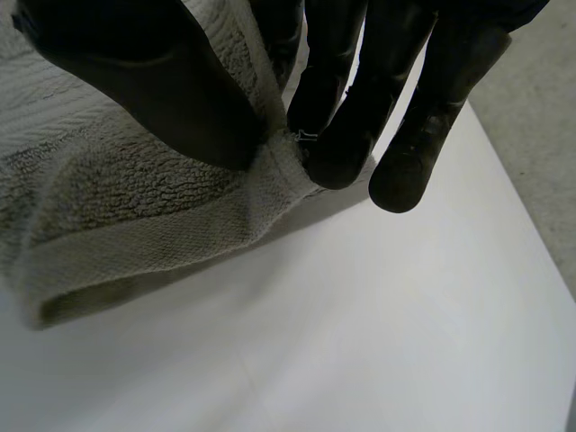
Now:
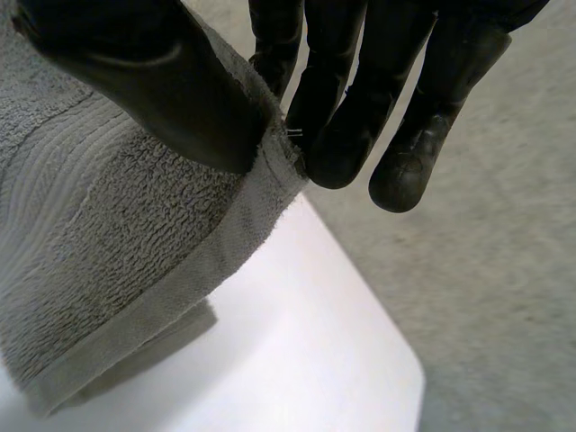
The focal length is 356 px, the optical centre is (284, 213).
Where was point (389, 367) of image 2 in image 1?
[546, 317]
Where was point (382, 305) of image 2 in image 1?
[542, 238]
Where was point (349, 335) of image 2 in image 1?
[503, 270]
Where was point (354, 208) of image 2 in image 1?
[532, 104]
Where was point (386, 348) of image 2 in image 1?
[544, 293]
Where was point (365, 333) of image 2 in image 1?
[522, 270]
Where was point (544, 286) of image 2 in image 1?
out of view
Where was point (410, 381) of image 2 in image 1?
[569, 337]
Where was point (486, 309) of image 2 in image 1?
out of view
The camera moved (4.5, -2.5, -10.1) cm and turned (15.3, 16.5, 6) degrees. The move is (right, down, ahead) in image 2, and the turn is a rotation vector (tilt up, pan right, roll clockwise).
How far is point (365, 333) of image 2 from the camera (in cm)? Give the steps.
Same point in image 1: (522, 270)
Lens distortion: small
Without the rotation = (522, 270) rotated by (-15.3, -16.5, -6) degrees = (414, 340)
Parallax in x = 414 - 365 = 49 px
Pixels from centre = 414 - 284 = 130 px
Depth = (focal length * move right - pixels from centre * move ahead) / parallax = (356 * 4.5 - 130 * (-10.1)) / 49 = (1602 - (-1313)) / 49 = 2915 / 49 = 59.5 cm
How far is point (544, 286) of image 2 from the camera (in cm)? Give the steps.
Same point in image 1: out of view, so can't triangulate
Depth by eye: about 58.1 cm
